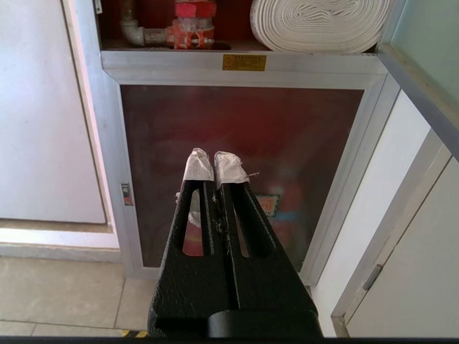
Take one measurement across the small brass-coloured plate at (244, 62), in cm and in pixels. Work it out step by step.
Physical size ≈ 9.1 cm
Edges: (223, 62), (265, 63)
Apparent size = √((265 - 223)² + (63 - 62)²) = 42 px
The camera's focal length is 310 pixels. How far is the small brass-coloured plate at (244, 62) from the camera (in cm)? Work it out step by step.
Distance from the camera = focal length · physical size / apparent size = 310 · 9.1 / 42 = 67.2 cm
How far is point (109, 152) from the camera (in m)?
0.828
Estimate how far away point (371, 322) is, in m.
0.856
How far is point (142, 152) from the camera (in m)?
0.822
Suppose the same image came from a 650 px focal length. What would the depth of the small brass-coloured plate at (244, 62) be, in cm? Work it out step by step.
Distance from the camera = focal length · physical size / apparent size = 650 · 9.1 / 42 = 140.8 cm
